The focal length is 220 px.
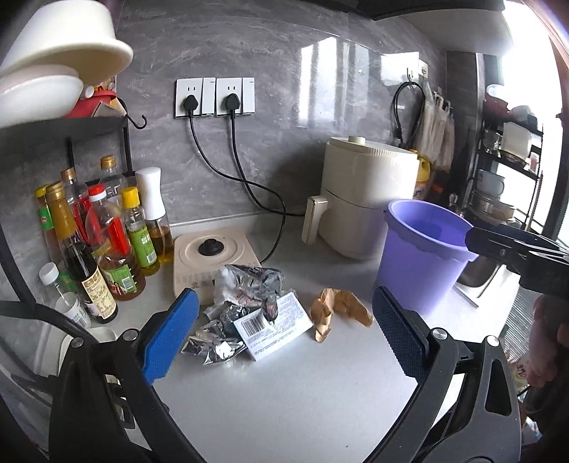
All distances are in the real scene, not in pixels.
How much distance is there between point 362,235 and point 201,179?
1.248ft

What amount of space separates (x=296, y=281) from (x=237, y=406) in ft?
0.859

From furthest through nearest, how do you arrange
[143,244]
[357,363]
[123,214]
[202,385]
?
[143,244] > [123,214] > [357,363] > [202,385]

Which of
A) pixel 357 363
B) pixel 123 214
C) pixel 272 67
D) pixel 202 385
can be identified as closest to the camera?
pixel 202 385

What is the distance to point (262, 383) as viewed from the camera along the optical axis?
235 millimetres

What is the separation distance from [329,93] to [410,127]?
1.225 feet

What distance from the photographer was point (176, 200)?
0.470m

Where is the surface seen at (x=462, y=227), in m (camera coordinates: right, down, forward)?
(0.357, -0.003, 0.331)

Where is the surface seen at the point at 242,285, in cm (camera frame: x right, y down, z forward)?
(-6.0, 8.3, 30.6)

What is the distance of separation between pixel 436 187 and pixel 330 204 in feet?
2.062

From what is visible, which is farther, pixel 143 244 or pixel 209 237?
pixel 209 237

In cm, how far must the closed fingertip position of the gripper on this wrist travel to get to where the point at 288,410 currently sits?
20.1

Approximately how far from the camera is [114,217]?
0.278 meters

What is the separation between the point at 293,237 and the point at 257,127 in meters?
0.289

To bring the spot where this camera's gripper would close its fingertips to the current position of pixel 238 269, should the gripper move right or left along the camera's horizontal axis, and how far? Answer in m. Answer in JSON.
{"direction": "left", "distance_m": 0.066}

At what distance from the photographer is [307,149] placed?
1.790ft

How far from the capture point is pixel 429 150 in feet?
2.068

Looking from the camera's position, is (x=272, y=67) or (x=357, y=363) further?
(x=272, y=67)

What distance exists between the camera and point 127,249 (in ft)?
1.019

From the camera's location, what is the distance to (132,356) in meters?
0.052

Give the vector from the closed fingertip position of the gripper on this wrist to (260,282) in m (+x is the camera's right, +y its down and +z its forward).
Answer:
(-0.032, 0.040, 0.165)

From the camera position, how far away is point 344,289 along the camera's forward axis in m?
0.404

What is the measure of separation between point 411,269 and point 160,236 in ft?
1.590

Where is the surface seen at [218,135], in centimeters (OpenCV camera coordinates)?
(-14.6, -20.7, 44.3)

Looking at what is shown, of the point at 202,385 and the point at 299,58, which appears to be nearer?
the point at 202,385

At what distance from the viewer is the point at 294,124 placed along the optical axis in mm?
501

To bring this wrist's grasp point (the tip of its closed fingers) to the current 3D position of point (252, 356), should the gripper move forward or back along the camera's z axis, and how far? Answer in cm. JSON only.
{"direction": "forward", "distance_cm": 12.1}
